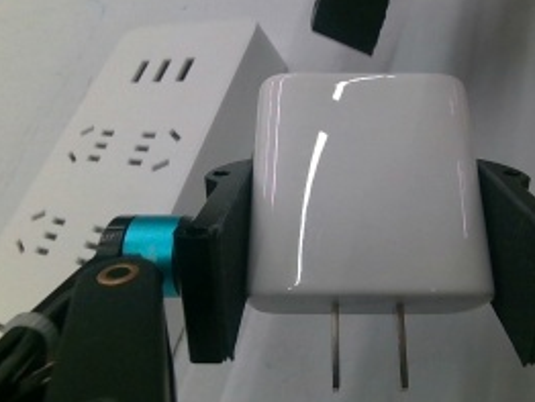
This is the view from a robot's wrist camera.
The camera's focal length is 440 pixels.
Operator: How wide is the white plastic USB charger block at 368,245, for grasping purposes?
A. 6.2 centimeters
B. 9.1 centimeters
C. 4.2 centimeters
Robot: C.
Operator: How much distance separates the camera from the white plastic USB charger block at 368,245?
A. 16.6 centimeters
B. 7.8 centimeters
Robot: B.
